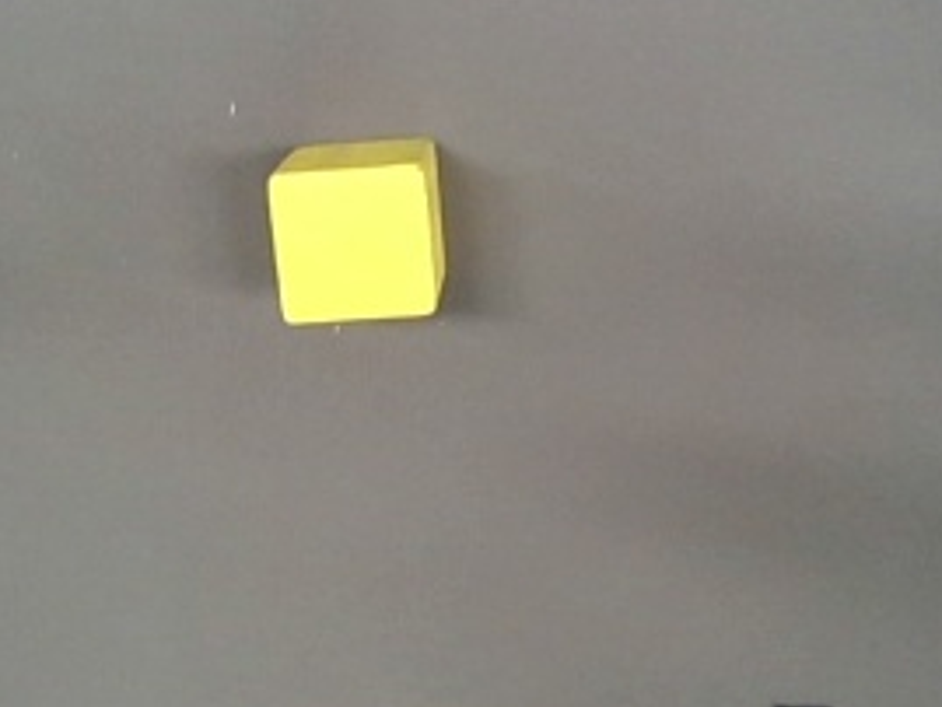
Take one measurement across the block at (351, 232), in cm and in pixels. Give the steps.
True span ≈ 5.4 cm
Edges: (272, 238), (443, 227)
Span in pixels = √((443 - 272)² + (238 - 227)²) = 171 px
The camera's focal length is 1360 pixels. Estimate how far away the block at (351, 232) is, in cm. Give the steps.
Depth = focal length · true span / span in pixels = 1360 · 5.4 / 171 = 42.9 cm
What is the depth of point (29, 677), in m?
0.527
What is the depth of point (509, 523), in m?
0.500
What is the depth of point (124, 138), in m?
0.470
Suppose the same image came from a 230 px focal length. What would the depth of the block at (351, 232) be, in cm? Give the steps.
Depth = focal length · true span / span in pixels = 230 · 5.4 / 171 = 7.3 cm
